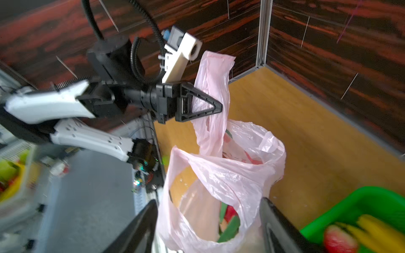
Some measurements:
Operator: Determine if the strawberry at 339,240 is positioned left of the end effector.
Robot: No.
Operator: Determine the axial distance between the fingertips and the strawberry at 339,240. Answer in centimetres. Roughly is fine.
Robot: 11 centimetres.
